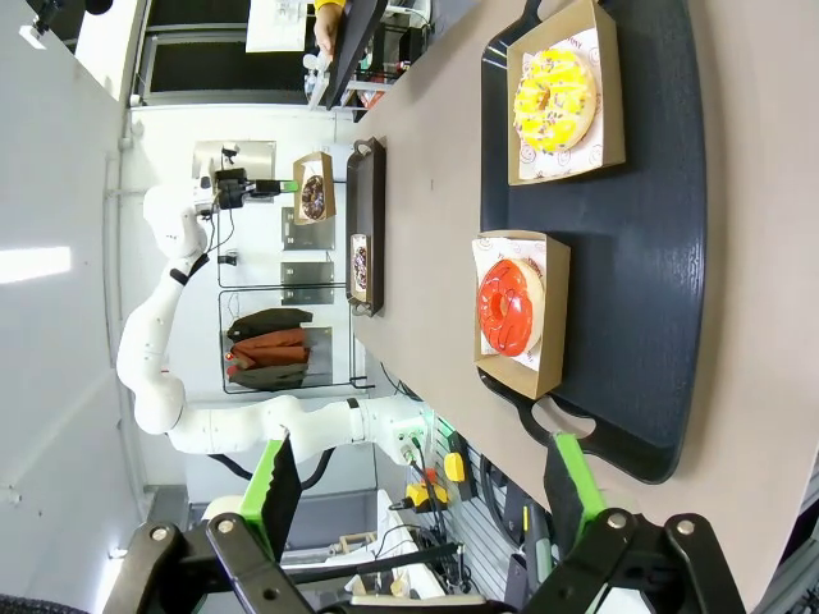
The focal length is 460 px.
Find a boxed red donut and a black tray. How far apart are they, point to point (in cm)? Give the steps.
Boxed red donut: pixel (521, 265), depth ≈ 41.6 cm
Black tray: pixel (374, 175), depth ≈ 92.5 cm
Difference in the image plane ≈ 30.0 cm
Depth difference = 92.5 - 41.6 = 50.9 cm
Straight-line distance = sqrt(difference in the image plane^2 + depth difference^2) = sqrt(30.0^2 + 50.9^2) = 59.1 cm
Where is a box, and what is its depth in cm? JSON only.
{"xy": [530, 383], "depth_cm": 41.5}
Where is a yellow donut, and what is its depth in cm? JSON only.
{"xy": [556, 99], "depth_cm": 34.2}
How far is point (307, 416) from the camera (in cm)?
108.1
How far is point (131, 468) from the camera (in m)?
3.67
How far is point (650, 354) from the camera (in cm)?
30.8
